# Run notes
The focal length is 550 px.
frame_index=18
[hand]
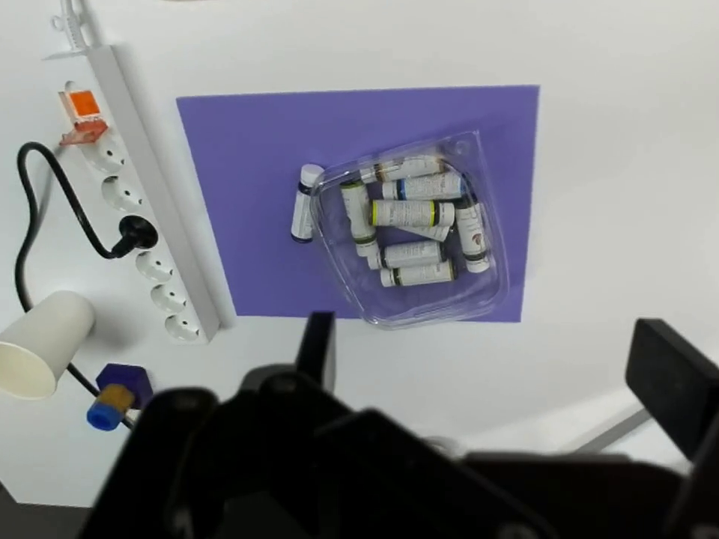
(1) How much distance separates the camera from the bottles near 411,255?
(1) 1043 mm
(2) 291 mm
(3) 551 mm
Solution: (3) 551 mm
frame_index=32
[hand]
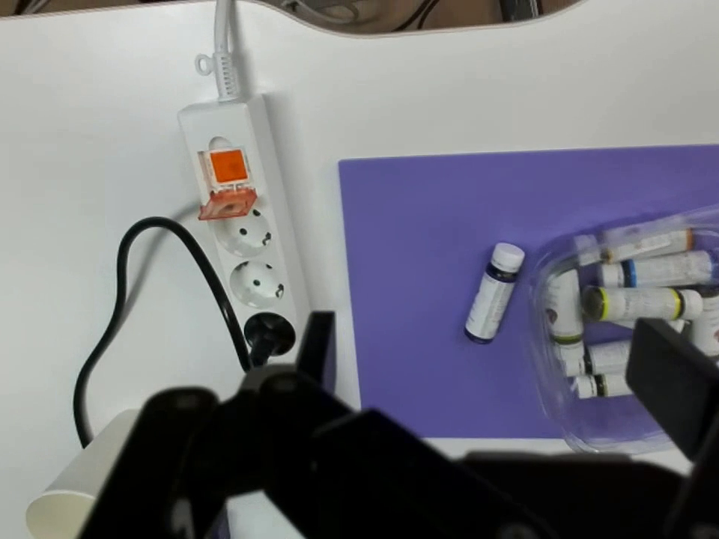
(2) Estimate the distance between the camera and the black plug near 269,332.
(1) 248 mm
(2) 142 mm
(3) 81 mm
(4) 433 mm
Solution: (4) 433 mm
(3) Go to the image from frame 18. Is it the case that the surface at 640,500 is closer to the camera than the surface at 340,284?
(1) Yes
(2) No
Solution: (1) Yes
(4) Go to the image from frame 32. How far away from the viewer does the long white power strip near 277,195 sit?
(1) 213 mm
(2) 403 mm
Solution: (2) 403 mm
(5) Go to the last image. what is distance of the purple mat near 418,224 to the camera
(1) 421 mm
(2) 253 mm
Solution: (1) 421 mm
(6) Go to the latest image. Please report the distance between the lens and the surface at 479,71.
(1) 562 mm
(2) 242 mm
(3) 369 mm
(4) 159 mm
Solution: (3) 369 mm
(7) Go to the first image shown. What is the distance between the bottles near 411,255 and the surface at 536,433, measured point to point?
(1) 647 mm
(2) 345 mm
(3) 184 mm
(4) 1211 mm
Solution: (2) 345 mm
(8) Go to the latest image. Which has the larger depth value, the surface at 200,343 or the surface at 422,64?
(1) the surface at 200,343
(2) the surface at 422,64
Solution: (1) the surface at 200,343
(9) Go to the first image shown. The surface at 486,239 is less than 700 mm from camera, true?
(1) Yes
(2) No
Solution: (1) Yes
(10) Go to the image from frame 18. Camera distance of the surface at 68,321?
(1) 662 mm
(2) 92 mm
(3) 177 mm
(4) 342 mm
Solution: (1) 662 mm
